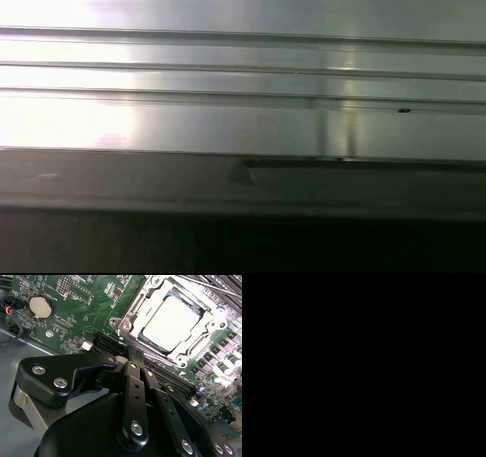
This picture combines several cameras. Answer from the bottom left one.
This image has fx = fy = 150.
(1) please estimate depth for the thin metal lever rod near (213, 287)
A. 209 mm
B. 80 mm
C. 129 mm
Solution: C.
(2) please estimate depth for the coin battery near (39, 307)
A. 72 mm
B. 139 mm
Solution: B.
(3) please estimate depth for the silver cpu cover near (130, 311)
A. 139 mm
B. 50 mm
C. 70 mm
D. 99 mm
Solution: A.
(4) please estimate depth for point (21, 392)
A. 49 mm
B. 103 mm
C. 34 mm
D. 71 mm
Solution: D.
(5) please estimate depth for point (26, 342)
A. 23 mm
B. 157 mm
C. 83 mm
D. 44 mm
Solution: B.
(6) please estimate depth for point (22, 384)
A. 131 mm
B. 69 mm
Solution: B.
